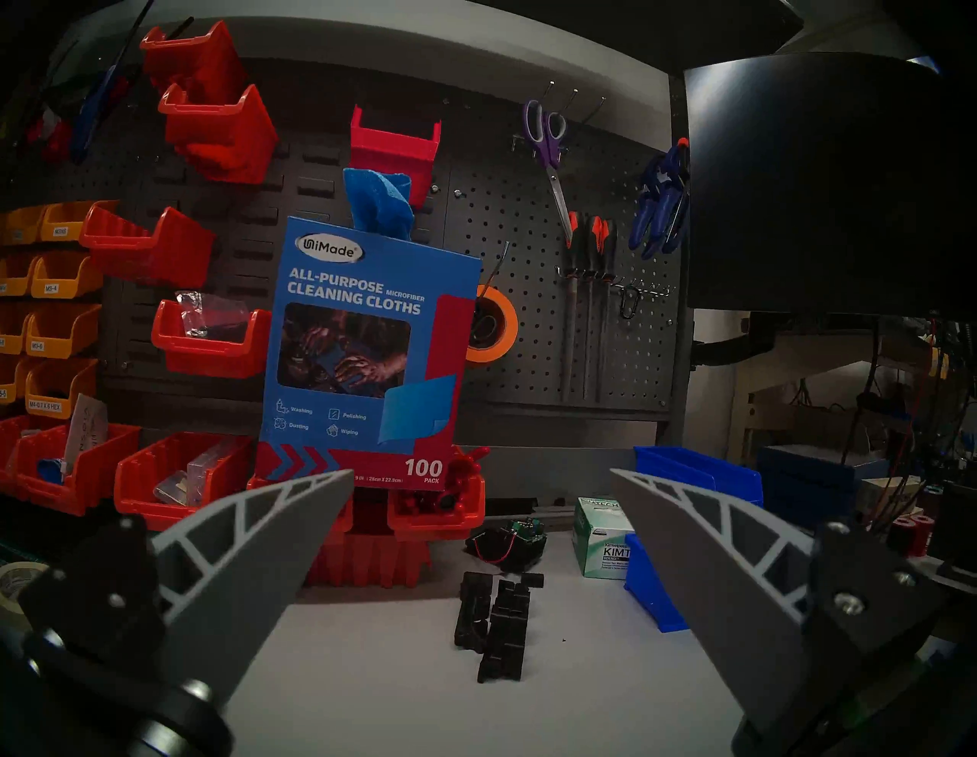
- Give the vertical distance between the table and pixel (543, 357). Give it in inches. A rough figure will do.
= 12
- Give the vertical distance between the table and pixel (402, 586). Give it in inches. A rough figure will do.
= 0
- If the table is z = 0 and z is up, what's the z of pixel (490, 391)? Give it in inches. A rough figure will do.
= 9
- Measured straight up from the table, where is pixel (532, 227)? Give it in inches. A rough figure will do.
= 20
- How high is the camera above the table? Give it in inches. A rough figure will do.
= 11
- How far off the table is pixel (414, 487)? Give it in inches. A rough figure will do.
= 6
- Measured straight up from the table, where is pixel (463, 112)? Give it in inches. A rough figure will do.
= 27
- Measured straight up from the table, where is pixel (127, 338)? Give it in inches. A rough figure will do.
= 11
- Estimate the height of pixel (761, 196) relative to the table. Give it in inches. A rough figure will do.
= 20
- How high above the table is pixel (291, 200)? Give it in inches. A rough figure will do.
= 19
